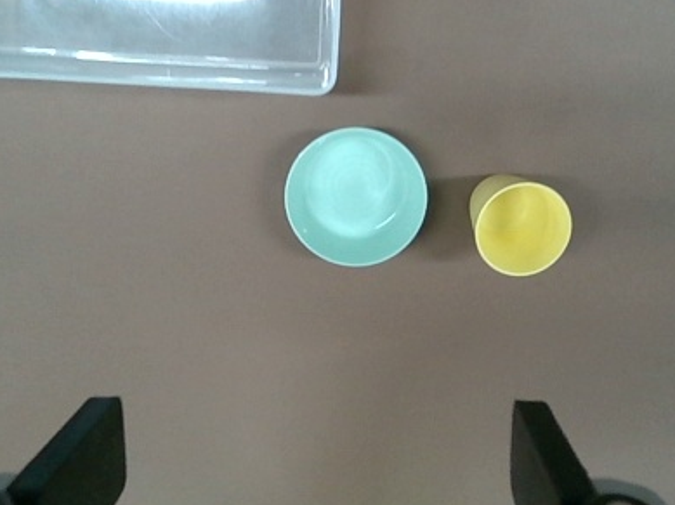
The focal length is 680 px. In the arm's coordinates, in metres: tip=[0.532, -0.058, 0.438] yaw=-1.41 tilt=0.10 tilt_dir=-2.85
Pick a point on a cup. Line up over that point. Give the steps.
Cup: at (521, 228)
Spot straight below the gripper: (341, 165)
Gap right in the image ~ 0.150 m
Gap up in the image ~ -0.049 m
Image right, in the arm's axes = (cos(yaw), sin(yaw)) = (cos(-1.41), sin(-1.41)) = (0.160, -0.987)
Image up, in the arm's axes = (-sin(yaw), cos(yaw)) = (0.987, 0.160)
Move = gap right * image right + gap up * image up = 0.150 * (0.160, -0.987) + (-0.049) * (0.987, 0.160) = (-0.024, -0.156) m
New position = tip + move = (0.532, -0.058) + (-0.024, -0.156) = (0.508, -0.214) m
Distance to move = sqrt((-0.024)**2 + (-0.156)**2) = 0.158 m
Lined up already (within 0.02 m)? 0.158 >= 0.02, so no
